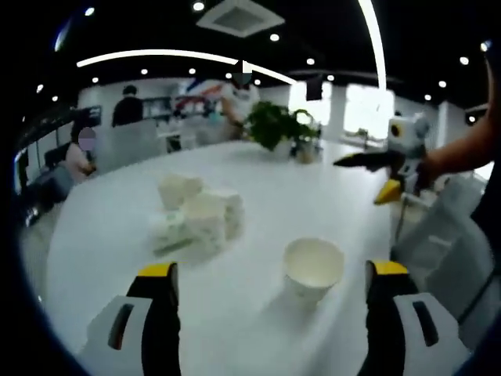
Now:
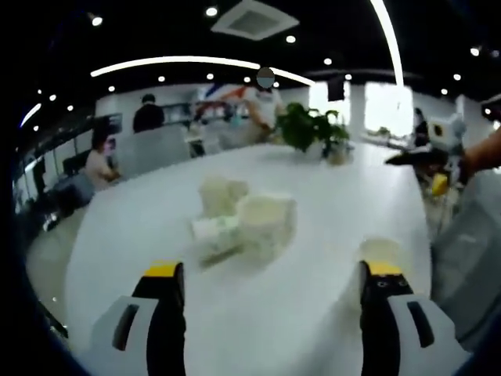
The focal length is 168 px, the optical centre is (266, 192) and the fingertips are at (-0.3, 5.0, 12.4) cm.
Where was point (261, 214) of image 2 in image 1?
[203, 210]
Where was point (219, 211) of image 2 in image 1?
[175, 206]
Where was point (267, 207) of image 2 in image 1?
[208, 204]
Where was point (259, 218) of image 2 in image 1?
[200, 214]
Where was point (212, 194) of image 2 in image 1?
[170, 190]
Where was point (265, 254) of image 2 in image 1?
[210, 248]
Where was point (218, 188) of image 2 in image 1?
[176, 184]
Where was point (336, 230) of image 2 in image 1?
[285, 229]
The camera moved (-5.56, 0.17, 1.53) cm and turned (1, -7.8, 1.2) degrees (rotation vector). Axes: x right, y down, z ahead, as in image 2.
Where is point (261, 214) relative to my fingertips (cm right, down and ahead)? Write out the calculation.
In image 1: (203, 210)
Lens distortion: too large to triangulate
Estimated depth ≈ 24.1 cm
Right of the camera = (x - centre x) * depth / focal length = (261 - 266) * 24.1 / 168 = -0.7 cm
Down from the camera = (y - centre y) * depth / focal length = (214 - 192) * 24.1 / 168 = 3.2 cm
Offset = (right, down, depth) - fingertips = (-0.7, 3.2, 24.1) - (-0.3, 5.0, 12.4) = (-0.4, -1.8, 11.7) cm
Between the fingers? no
